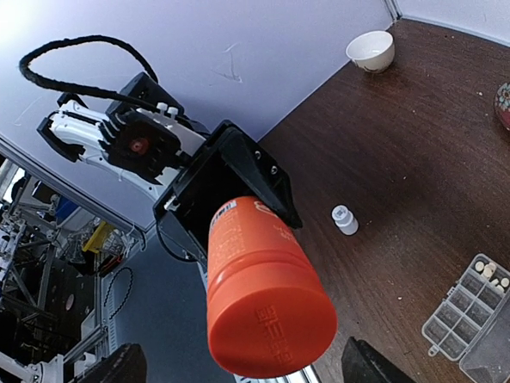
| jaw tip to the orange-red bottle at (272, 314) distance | 2.0 cm |
